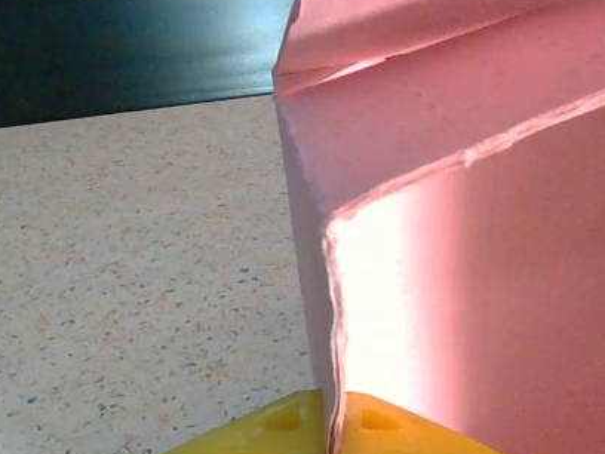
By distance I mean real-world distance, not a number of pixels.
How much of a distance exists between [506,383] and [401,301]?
4.2 centimetres

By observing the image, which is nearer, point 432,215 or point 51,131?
point 432,215

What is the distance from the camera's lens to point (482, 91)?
6.5 cm

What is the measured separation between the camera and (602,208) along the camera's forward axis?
11.9 cm

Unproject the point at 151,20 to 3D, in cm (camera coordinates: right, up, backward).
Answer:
(-12.1, 16.6, -46.3)

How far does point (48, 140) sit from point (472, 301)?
1.304ft

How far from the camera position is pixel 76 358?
24.0 centimetres

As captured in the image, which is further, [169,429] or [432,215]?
[169,429]

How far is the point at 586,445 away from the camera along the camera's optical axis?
0.506ft

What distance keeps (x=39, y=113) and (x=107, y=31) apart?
0.085m

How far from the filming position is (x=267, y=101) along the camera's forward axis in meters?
0.510

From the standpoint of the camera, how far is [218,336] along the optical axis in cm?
25.1

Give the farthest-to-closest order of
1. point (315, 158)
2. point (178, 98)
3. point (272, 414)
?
1. point (178, 98)
2. point (272, 414)
3. point (315, 158)

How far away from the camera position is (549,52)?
70 millimetres

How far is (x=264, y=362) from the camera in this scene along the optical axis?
0.779 feet

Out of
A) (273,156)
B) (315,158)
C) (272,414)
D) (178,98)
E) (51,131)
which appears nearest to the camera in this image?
(315,158)

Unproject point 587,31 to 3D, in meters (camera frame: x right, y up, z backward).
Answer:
(0.037, 0.025, -0.072)

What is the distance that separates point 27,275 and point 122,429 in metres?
0.118

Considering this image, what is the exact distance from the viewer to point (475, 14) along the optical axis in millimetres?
82

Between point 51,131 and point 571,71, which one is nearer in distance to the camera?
point 571,71

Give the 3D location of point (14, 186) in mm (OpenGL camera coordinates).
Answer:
(-183, 26, -372)

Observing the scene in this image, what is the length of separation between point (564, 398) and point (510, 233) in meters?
0.056

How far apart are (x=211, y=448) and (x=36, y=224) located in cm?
29.4
